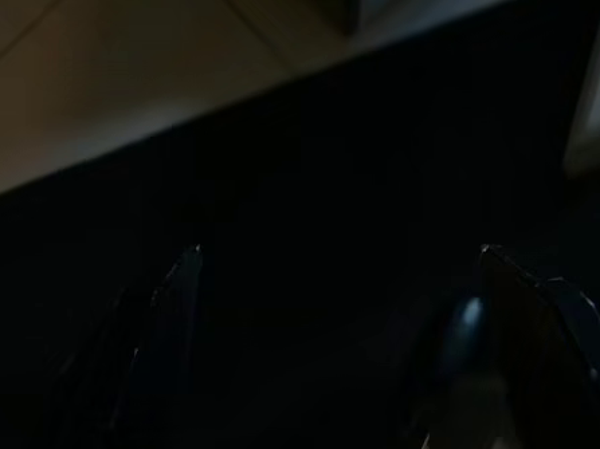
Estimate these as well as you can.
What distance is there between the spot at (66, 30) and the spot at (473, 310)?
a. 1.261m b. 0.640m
b
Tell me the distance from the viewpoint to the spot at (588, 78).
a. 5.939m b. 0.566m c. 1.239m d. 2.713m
b
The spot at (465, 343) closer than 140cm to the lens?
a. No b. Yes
b
